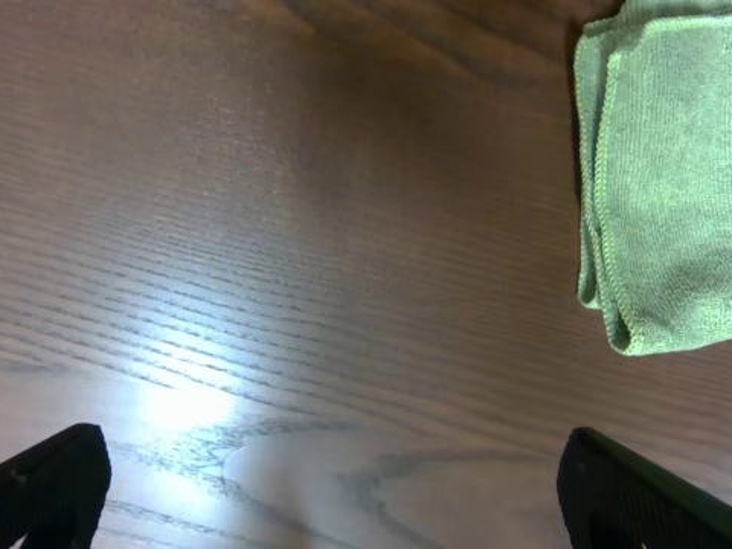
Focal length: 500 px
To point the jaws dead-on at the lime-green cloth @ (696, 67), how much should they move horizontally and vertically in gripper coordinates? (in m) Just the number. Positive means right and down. 0.169, -0.059
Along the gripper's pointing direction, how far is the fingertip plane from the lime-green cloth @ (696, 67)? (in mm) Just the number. 174
